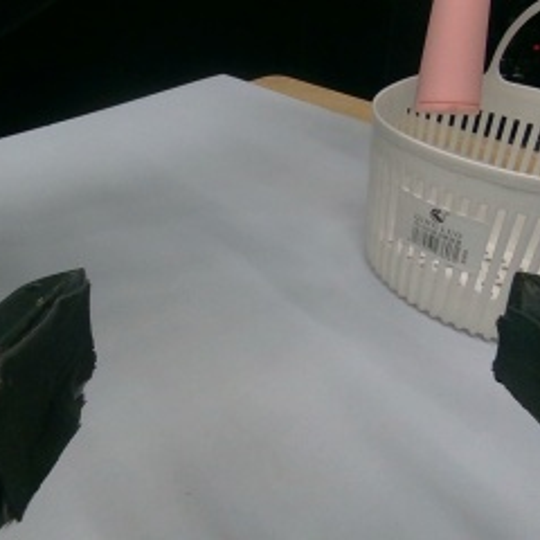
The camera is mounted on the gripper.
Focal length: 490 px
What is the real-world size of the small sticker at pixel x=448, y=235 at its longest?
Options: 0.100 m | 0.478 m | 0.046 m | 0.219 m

0.046 m

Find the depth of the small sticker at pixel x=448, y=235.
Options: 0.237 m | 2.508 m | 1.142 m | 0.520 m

0.237 m

